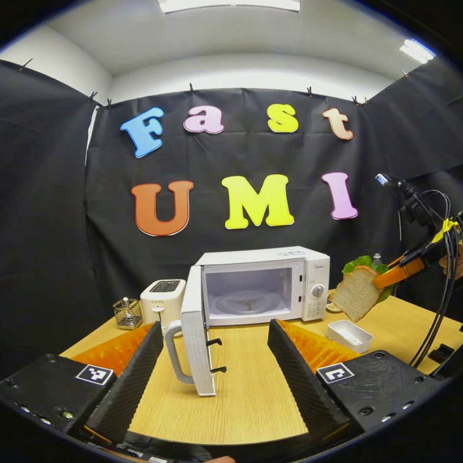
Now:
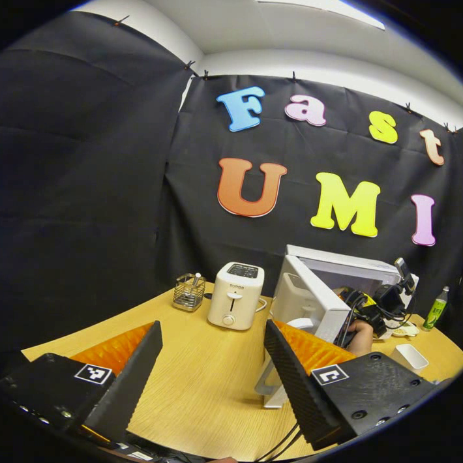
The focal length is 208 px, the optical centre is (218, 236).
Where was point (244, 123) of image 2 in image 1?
[148, 147]
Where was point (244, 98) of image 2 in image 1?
[145, 121]
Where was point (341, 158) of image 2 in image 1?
[243, 159]
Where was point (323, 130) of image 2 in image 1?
[222, 136]
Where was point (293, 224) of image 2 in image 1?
[210, 231]
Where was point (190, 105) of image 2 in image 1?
[97, 139]
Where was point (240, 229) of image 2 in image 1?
[163, 248]
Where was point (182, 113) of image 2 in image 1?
[91, 149]
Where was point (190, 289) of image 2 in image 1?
[127, 311]
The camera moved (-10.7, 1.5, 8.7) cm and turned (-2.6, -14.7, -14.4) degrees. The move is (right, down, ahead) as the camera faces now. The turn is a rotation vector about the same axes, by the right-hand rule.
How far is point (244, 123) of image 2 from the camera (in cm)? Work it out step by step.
In image 1: (148, 147)
Lens distortion: too large to triangulate
Depth ≈ 89.4 cm
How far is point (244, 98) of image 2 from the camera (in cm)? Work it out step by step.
In image 1: (145, 121)
Lens distortion: too large to triangulate
Depth ≈ 88.9 cm
